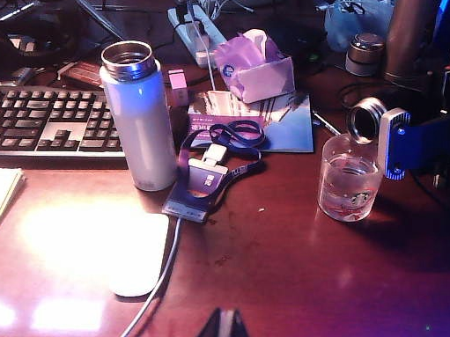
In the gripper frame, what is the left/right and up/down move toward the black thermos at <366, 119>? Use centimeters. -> Right 12.0 centimeters; down 10.1 centimeters
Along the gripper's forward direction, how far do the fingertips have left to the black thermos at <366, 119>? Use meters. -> Approx. 0.346 meters
